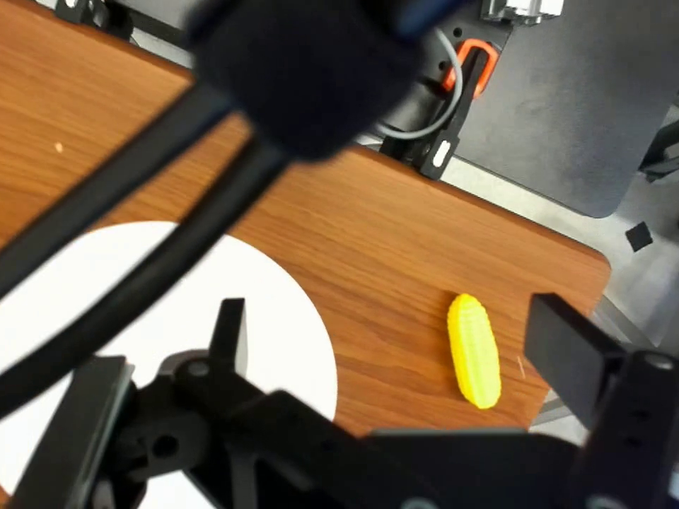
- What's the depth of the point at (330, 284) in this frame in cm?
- 38.6cm
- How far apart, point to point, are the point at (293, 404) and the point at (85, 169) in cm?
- 30.7cm
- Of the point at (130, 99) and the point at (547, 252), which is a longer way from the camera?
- the point at (547, 252)
